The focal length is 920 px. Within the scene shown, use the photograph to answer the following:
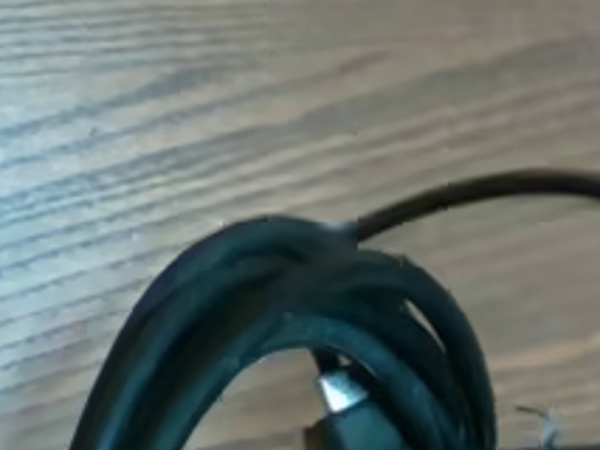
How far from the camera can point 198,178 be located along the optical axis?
0.314m

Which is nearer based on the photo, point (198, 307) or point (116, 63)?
point (198, 307)

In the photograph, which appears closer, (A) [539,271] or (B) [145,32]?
(B) [145,32]

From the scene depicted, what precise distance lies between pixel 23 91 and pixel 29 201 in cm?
3.6

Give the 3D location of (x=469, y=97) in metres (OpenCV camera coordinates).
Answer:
(0.061, -0.048, 0.377)

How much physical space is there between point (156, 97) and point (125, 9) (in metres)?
0.031

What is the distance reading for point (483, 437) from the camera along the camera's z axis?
14.5 cm

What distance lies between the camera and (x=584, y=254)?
0.393m

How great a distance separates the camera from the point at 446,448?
14.2cm

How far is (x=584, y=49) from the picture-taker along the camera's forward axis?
410 millimetres

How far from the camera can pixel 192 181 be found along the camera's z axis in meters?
0.313

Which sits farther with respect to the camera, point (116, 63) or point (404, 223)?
point (404, 223)

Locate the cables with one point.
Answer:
(235,322)

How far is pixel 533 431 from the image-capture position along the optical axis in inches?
14.50

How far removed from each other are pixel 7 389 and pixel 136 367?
0.191m

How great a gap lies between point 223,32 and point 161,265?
0.285ft

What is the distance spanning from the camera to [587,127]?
15.93 inches

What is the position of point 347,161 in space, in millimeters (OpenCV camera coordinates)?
(15, -23, 345)
